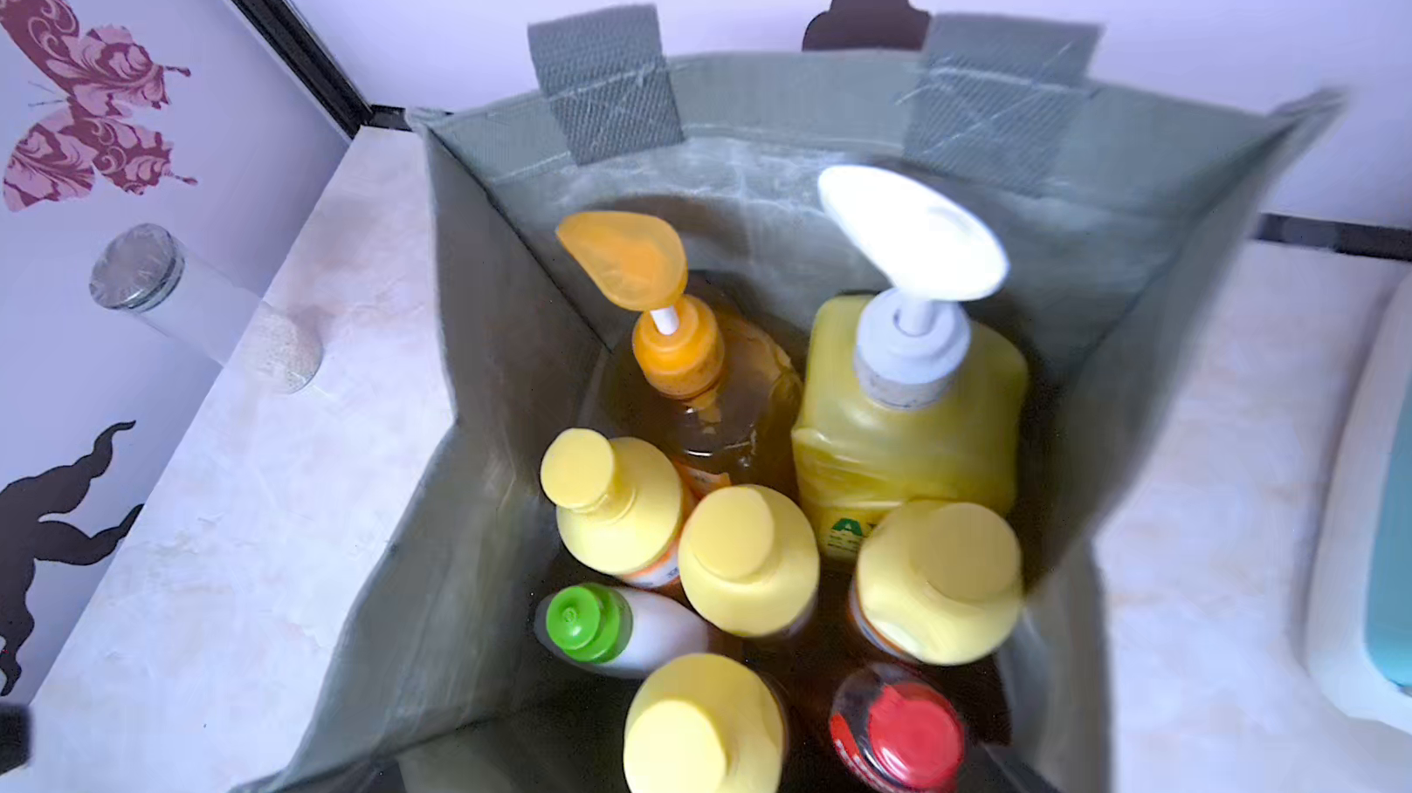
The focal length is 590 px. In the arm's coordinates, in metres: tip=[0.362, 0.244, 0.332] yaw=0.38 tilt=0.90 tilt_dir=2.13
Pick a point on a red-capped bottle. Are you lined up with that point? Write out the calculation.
Red-capped bottle: pixel (897, 741)
Where the gripper would land if lowered vertically: (750, 764)
Offset right in the image ≈ 0.045 m
Offset up in the image ≈ 0.006 m
Image right, in the arm's axes = (cos(yaw), sin(yaw)) = (cos(0.38), sin(0.38)) = (0.929, 0.371)
Image up, in the arm's axes = (-sin(yaw), cos(yaw)) = (-0.371, 0.929)
Move = offset right * image right + offset up * image up = 0.045 * (0.929, 0.371) + 0.006 * (-0.371, 0.929) = (0.040, 0.022) m
New position = tip + move = (0.362, 0.244) + (0.040, 0.022) = (0.402, 0.266) m
Distance to move = sqrt(0.040^2 + 0.022^2) = 0.046 m
Lined up (within 0.02 m)? 0.046 >= 0.02, so no
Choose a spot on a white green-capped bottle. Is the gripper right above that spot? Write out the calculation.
White green-capped bottle: pixel (594, 628)
Where the gripper would land if lowered vertically: (750, 764)
Offset right in the image ≈ -0.062 m
Offset up in the image ≈ 0.042 m
Image right, in the arm's axes = (cos(yaw), sin(yaw)) = (cos(0.38), sin(0.38)) = (0.929, 0.371)
Image up, in the arm's axes = (-sin(yaw), cos(yaw)) = (-0.371, 0.929)
Move = offset right * image right + offset up * image up = -0.062 * (0.929, 0.371) + 0.042 * (-0.371, 0.929) = (-0.073, 0.016) m
New position = tip + move = (0.362, 0.244) + (-0.073, 0.016) = (0.289, 0.260) m
Distance to move = sqrt((-0.073)^2 + 0.016^2) = 0.075 m
Lined up (within 0.02 m)? 0.075 >= 0.02, so no
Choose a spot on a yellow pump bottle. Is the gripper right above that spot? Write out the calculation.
Yellow pump bottle: pixel (911, 422)
Where the gripper would land if lowered vertically: (750, 764)
Offset right in the image ≈ 0.059 m
Offset up in the image ≈ 0.100 m
Image right, in the arm's axes = (cos(yaw), sin(yaw)) = (cos(0.38), sin(0.38)) = (0.929, 0.371)
Image up, in the arm's axes = (-sin(yaw), cos(yaw)) = (-0.371, 0.929)
Move = offset right * image right + offset up * image up = 0.059 * (0.929, 0.371) + 0.100 * (-0.371, 0.929) = (0.018, 0.115) m
New position = tip + move = (0.362, 0.244) + (0.018, 0.115) = (0.380, 0.359) m
Distance to move = sqrt(0.018^2 + 0.115^2) = 0.116 m
Lined up (within 0.02 m)? 0.116 >= 0.02, so no
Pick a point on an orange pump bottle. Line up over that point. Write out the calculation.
Orange pump bottle: pixel (674, 361)
Where the gripper would land if lowered vertically: (750, 764)
Offset right in the image ≈ -0.025 m
Offset up in the image ≈ 0.133 m
Image right, in the arm's axes = (cos(yaw), sin(yaw)) = (cos(0.38), sin(0.38)) = (0.929, 0.371)
Image up, in the arm's axes = (-sin(yaw), cos(yaw)) = (-0.371, 0.929)
Move = offset right * image right + offset up * image up = -0.025 * (0.929, 0.371) + 0.133 * (-0.371, 0.929) = (-0.073, 0.114) m
New position = tip + move = (0.362, 0.244) + (-0.073, 0.114) = (0.289, 0.358) m
Distance to move = sqrt((-0.073)^2 + 0.114^2) = 0.135 m
Lined up before the move (within 0.02 m)? 0.135 >= 0.02, so no
